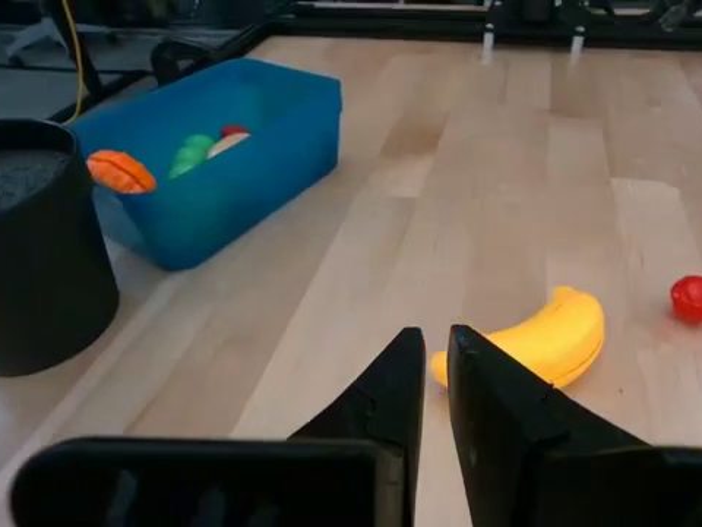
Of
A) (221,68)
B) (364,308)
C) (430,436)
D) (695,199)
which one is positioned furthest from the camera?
(221,68)

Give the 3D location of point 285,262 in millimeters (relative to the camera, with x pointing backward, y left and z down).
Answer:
(-314, 42, 0)

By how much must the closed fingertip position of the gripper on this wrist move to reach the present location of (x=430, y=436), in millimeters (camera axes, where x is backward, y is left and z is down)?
(-105, -18, 59)

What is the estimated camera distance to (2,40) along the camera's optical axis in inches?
151.05

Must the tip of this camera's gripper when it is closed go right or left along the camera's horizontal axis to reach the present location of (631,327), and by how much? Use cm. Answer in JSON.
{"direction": "right", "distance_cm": 13.6}

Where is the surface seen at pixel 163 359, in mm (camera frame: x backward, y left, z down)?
(-262, 101, 52)

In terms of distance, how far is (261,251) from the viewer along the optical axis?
0.325 metres

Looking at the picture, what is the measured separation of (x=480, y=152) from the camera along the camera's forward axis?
398 mm

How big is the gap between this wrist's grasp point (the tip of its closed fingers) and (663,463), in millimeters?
76

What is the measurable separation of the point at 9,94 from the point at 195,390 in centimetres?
356.1

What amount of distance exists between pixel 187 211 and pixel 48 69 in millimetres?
3759

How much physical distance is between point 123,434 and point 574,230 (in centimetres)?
29.1

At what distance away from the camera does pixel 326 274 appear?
30.2 centimetres

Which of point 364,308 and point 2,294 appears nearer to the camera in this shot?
point 2,294

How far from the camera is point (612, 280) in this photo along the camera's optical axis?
27.4cm

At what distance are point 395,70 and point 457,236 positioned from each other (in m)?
0.314

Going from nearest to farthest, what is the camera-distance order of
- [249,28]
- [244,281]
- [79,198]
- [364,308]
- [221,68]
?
[79,198]
[364,308]
[244,281]
[221,68]
[249,28]

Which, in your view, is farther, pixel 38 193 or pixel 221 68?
pixel 221 68

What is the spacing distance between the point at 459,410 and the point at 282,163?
0.285 meters

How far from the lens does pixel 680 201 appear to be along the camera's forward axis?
1.068ft

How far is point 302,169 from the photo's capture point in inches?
14.20

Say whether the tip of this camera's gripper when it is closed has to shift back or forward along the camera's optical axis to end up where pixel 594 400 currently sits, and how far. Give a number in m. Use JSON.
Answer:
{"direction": "forward", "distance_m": 0.109}

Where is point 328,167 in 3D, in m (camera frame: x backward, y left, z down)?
(-0.387, 0.018, -0.077)

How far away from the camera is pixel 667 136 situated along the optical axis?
39.4 cm

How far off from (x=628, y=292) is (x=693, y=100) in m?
0.305

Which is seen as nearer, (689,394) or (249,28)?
(689,394)

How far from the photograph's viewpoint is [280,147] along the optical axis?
330 millimetres
